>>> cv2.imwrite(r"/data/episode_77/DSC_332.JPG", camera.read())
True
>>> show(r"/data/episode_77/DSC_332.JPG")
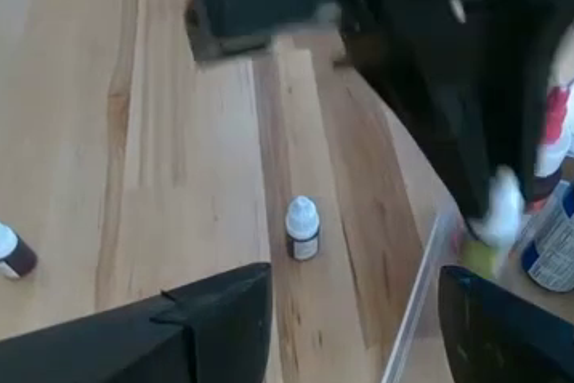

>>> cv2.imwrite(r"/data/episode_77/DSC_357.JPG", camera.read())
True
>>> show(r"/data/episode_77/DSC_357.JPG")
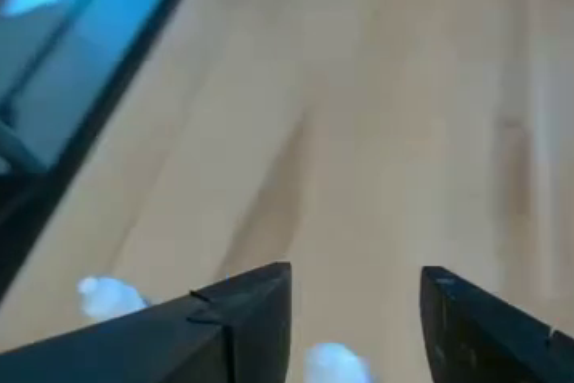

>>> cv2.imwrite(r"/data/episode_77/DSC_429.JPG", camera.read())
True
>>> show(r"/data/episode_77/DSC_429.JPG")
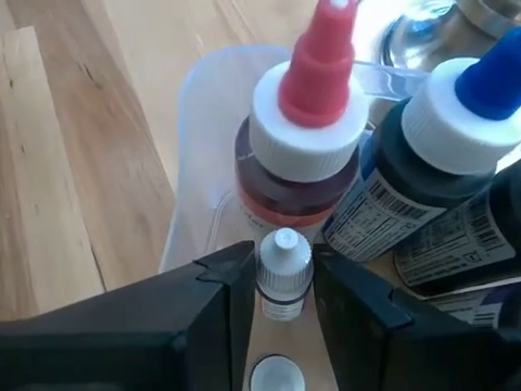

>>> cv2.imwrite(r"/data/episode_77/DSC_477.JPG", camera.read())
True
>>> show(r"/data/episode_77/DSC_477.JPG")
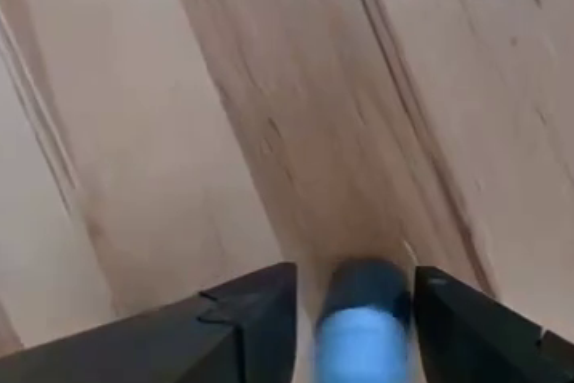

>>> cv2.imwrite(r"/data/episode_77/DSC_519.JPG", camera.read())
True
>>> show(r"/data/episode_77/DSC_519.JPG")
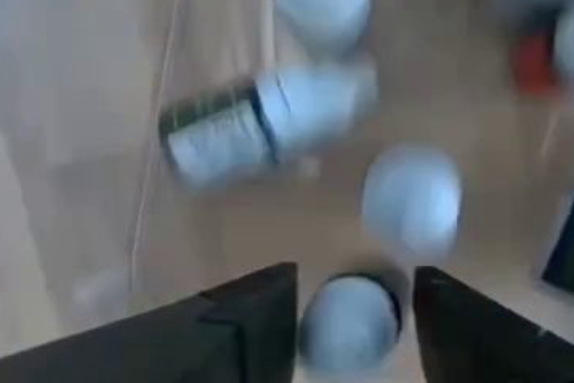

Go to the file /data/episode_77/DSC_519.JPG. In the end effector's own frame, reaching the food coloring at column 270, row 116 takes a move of 2.0 centimeters left, 3.3 centimeters up and 1.3 centimeters forward.
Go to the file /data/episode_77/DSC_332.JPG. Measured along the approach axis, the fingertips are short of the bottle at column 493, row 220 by 7.3 centimeters.
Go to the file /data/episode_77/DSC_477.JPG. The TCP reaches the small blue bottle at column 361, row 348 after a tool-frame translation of 0.2 centimeters left, 0.1 centimeters down and 2.0 centimeters back.
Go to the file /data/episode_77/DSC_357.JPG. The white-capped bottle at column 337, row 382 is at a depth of 14.0 centimeters.
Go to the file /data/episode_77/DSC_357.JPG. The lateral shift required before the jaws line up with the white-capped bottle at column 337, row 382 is 0.4 centimeters left.
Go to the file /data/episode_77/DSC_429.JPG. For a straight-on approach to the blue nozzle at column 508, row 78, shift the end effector 4.1 centimeters right and 5.3 centimeters up.
